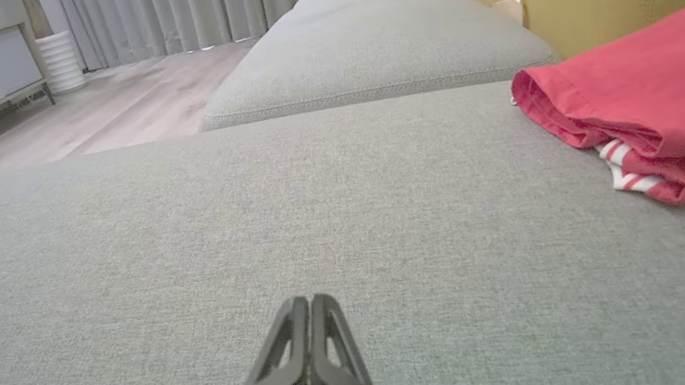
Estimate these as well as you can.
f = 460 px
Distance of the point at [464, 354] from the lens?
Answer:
173 millimetres
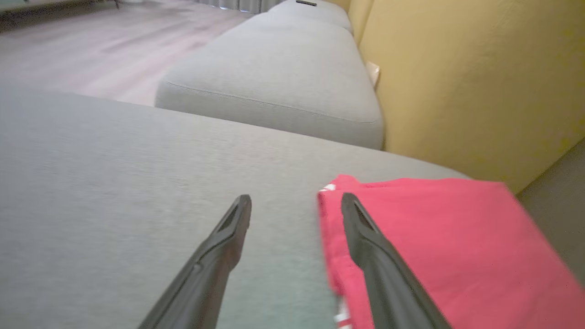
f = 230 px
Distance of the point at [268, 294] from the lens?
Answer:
166 millimetres
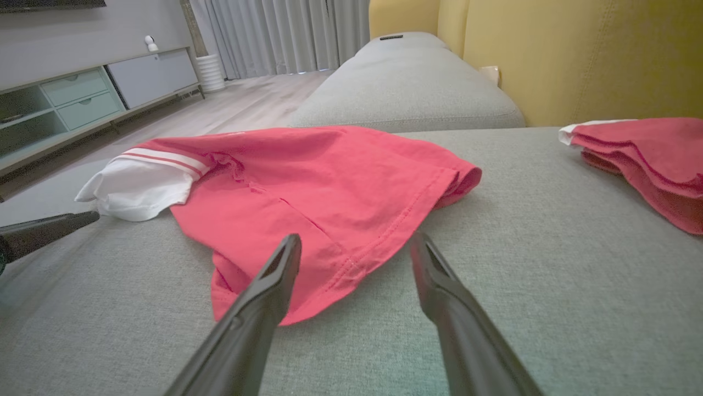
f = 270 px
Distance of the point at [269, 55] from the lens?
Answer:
3521 millimetres
